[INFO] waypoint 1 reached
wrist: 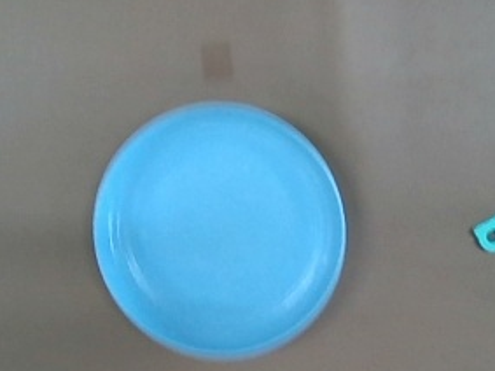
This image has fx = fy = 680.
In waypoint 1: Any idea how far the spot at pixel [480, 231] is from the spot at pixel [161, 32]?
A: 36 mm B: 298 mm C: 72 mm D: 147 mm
B
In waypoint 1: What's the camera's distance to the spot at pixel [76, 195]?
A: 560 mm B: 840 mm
A
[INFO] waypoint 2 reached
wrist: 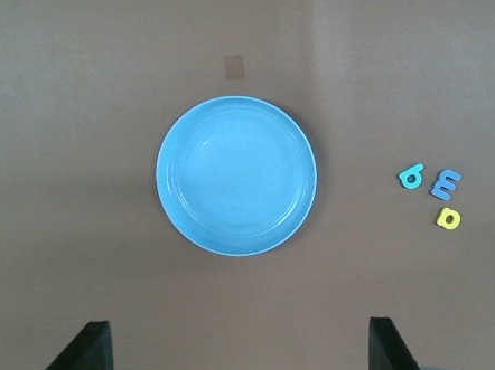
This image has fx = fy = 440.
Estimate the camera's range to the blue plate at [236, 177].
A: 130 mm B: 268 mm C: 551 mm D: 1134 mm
C
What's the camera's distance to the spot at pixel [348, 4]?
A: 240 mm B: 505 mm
B
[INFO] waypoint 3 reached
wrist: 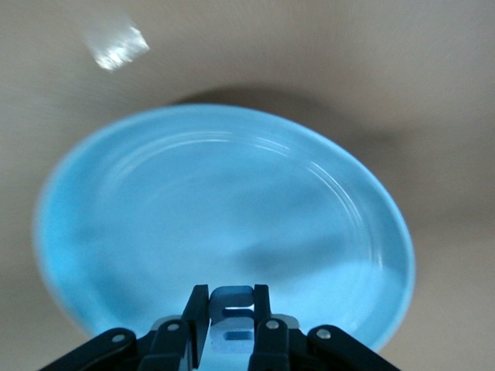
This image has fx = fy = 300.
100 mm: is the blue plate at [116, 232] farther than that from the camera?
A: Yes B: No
A
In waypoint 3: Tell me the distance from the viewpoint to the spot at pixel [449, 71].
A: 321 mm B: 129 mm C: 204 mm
B
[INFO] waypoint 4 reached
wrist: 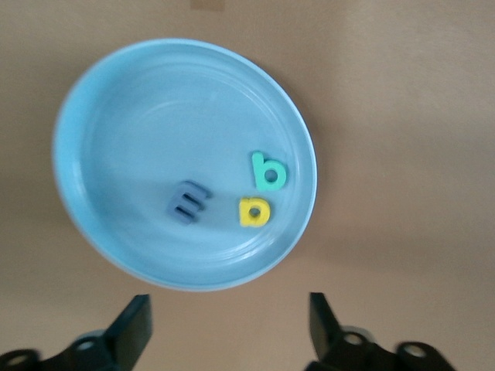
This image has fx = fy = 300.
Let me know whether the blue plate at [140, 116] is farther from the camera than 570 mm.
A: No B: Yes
A
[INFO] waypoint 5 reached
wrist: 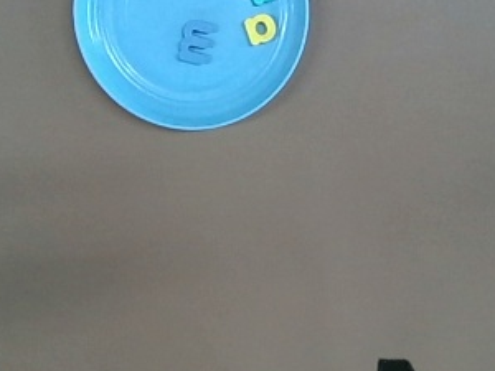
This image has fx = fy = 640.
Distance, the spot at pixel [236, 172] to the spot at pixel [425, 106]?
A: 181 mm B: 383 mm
A
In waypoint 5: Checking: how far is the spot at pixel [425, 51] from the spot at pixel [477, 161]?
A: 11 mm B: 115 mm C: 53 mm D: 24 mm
B
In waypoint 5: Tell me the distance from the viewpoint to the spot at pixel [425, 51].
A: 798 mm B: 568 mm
B
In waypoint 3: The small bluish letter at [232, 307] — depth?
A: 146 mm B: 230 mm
A
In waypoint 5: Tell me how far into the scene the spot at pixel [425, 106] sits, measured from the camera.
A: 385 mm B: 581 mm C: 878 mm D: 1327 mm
B
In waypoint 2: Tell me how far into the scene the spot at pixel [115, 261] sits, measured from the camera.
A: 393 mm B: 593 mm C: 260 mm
B
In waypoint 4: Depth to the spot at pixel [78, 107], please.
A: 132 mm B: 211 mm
B
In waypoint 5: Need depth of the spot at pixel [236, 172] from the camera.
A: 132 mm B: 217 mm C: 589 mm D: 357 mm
C
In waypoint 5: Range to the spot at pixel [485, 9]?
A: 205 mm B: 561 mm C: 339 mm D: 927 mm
B
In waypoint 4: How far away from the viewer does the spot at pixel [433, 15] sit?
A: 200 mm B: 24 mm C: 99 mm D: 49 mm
A
